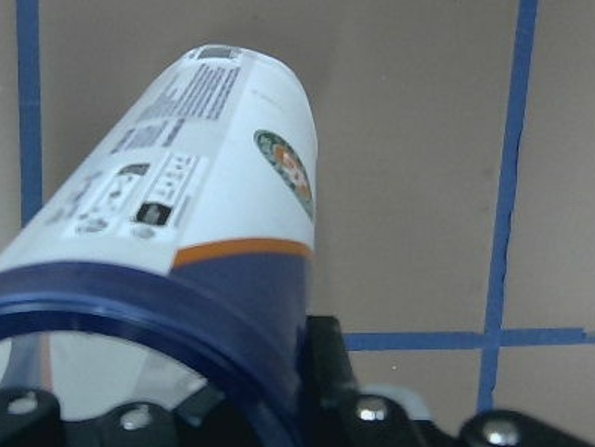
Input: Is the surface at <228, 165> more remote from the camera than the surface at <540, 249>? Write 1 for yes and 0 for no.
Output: 0
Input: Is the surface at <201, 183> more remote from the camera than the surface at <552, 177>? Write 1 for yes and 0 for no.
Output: 0
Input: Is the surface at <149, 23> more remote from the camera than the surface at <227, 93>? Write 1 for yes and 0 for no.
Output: 1
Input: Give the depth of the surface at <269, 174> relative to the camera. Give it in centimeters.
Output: around 18 cm
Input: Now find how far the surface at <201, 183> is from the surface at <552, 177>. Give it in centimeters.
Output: around 28 cm
